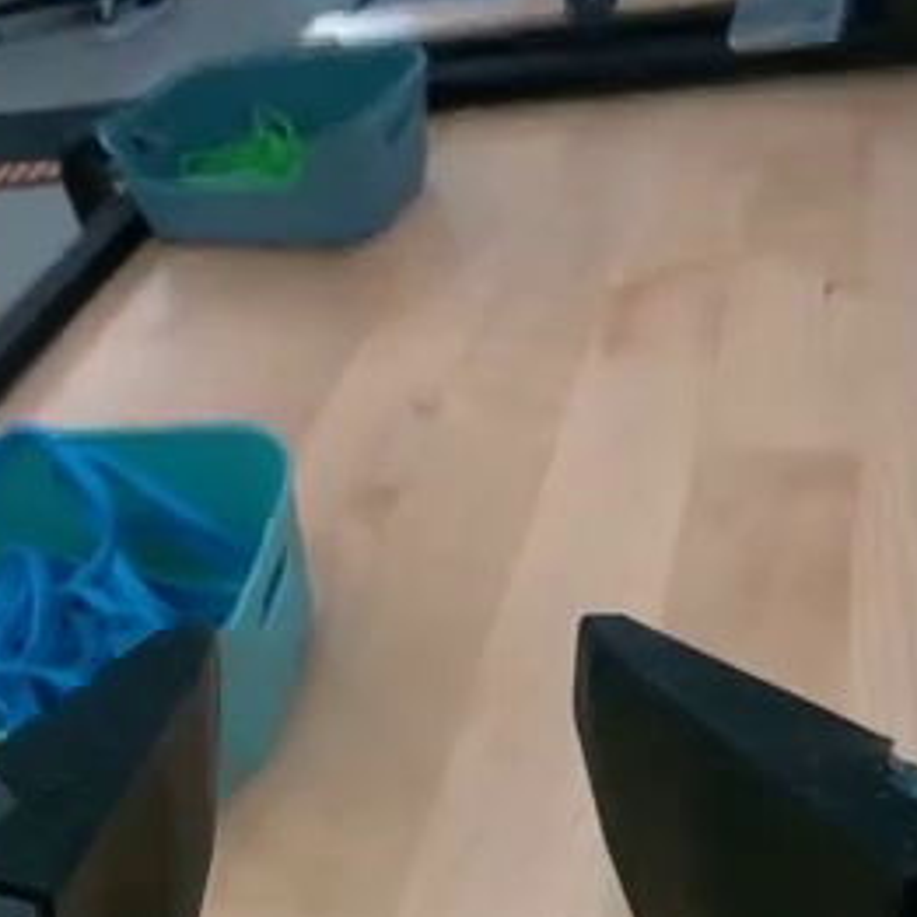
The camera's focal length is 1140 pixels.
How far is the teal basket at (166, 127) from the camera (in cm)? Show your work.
Real span: about 16.4 cm
Opposite edges: (106, 147), (425, 147)
Span in pixels = 425 - 106 = 319 px
Depth = focal length * real span / span in pixels = 1140 * 16.4 / 319 = 58.6 cm
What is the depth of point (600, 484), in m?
0.369
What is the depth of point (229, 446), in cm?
34.2
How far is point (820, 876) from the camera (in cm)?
6.7
